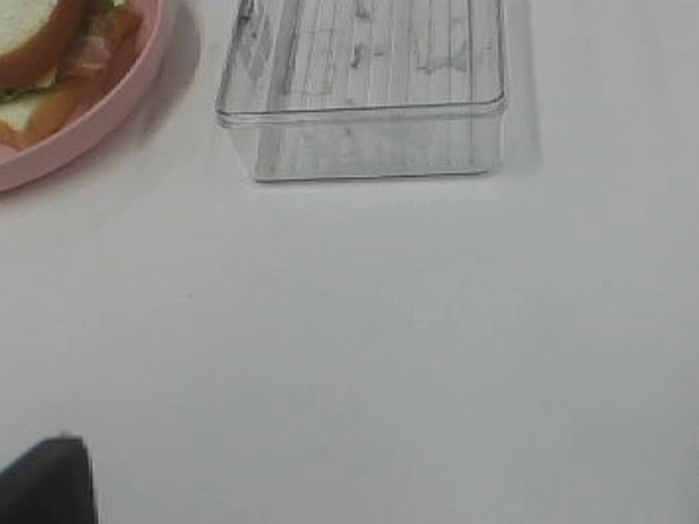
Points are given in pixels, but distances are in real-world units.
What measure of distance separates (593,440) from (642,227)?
11.0 cm

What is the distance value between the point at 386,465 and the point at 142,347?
123 mm

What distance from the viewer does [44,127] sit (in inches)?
20.11

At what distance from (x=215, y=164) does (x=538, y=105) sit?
166mm

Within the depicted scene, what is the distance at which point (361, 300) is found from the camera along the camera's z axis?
0.43 meters

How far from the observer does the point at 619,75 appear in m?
0.50

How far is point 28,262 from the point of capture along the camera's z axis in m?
0.47

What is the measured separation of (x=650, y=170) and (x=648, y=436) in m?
0.14

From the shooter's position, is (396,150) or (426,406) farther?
(396,150)

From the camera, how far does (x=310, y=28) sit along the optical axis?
1.818 ft

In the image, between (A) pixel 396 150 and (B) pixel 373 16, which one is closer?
(A) pixel 396 150

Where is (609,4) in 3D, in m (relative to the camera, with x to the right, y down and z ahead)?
(0.143, -0.141, 0.535)

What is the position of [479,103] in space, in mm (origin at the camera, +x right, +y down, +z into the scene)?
(57, -70, 429)

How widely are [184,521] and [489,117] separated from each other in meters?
0.21

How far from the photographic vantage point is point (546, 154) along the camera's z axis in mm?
471

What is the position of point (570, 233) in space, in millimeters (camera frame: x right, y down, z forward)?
(99, -13, 440)

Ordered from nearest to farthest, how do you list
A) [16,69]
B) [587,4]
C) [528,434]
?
[528,434] → [16,69] → [587,4]

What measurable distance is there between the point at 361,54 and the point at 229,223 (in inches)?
5.16

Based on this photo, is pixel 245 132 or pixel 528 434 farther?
pixel 245 132

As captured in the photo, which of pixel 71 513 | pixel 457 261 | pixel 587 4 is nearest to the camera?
pixel 71 513

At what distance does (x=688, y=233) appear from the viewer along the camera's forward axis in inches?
16.96

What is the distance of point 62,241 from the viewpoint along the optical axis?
47.7 centimetres

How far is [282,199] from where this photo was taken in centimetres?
47.6
